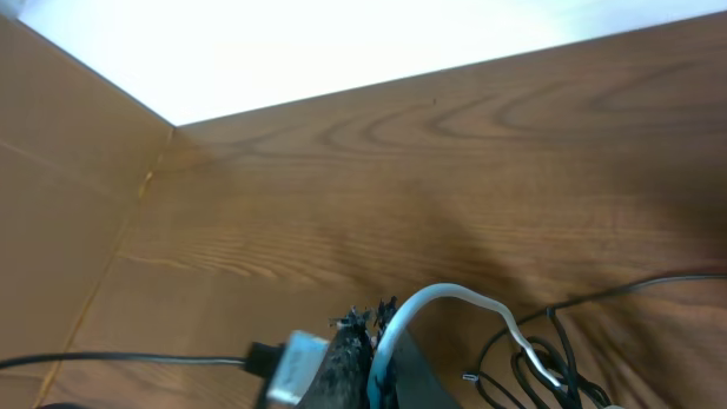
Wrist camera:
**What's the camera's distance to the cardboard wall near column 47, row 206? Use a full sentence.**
Along the camera's viewing axis, the cardboard wall near column 47, row 206 is 75.1 cm out.

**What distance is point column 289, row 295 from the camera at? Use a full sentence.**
In camera coordinates, point column 289, row 295 has a depth of 55.1 cm.

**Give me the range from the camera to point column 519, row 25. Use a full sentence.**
Point column 519, row 25 has a depth from the camera of 50.6 cm.

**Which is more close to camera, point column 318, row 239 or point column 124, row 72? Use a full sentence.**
In the comparison between point column 318, row 239 and point column 124, row 72, the closer to the camera is point column 318, row 239.

